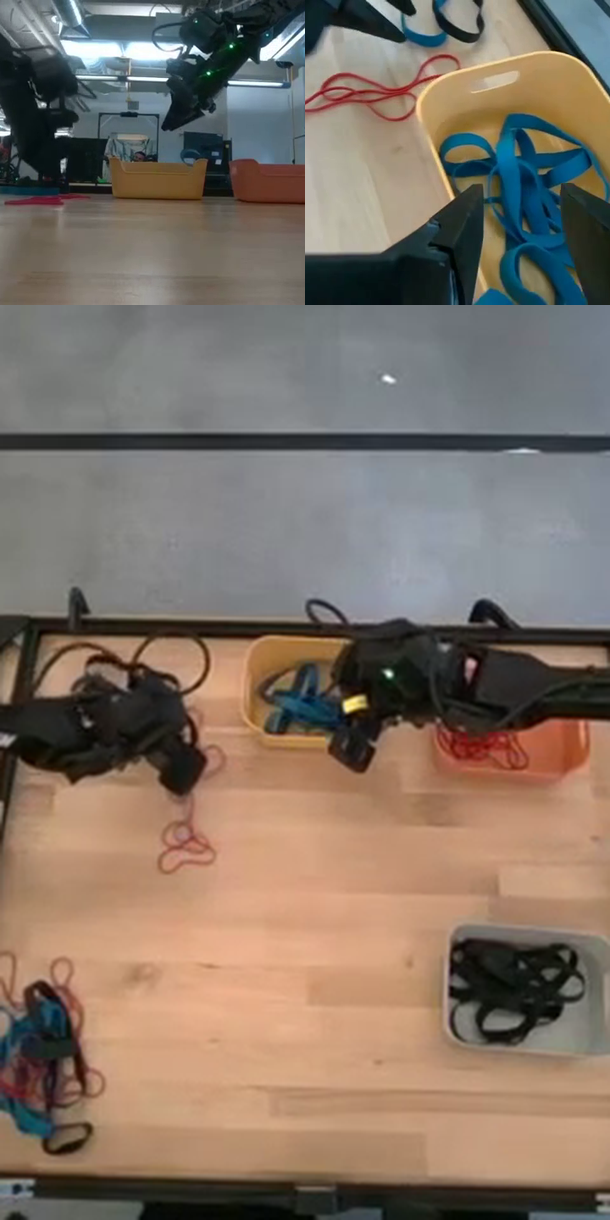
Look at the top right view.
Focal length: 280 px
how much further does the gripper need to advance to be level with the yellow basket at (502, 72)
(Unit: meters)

Around 0.136 meters to go.

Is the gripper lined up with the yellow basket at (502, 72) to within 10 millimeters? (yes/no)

No

